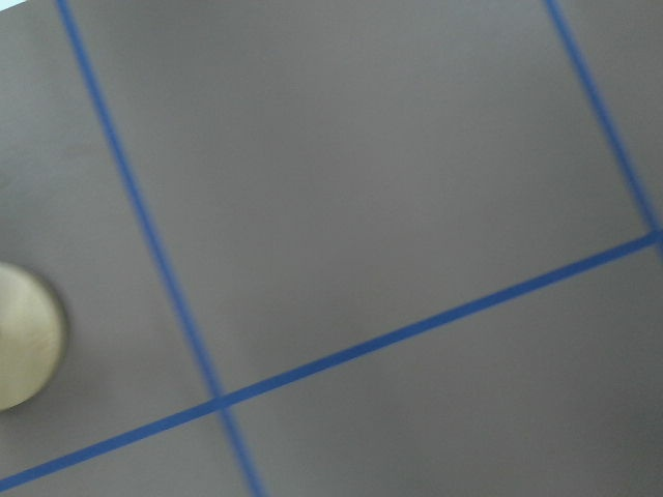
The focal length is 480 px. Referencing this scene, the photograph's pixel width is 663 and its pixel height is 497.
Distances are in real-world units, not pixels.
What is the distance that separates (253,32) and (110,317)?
277mm

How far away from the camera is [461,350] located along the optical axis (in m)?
0.403

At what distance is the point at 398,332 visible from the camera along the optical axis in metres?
0.406

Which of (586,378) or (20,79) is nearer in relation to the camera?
(586,378)

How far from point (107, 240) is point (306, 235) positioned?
173 mm

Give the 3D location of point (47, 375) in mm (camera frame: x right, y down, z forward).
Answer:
(-246, 107, 414)

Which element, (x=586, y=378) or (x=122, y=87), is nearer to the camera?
(x=586, y=378)

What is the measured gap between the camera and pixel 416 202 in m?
0.410

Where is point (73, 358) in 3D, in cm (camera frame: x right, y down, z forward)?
(-22.3, 9.3, 41.5)

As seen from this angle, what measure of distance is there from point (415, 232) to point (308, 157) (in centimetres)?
11.2

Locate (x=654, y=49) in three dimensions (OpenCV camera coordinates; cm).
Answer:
(27.4, -17.2, 40.7)

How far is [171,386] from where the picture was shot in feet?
1.346

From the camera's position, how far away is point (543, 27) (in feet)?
1.351

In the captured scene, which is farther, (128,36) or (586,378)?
(128,36)

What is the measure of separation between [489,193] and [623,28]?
0.598ft

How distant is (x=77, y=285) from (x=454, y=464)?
355 millimetres

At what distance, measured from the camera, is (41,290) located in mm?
417

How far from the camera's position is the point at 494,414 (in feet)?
1.310

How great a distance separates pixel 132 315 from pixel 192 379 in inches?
2.99

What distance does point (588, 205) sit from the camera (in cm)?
40.3

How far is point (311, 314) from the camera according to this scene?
0.409 meters
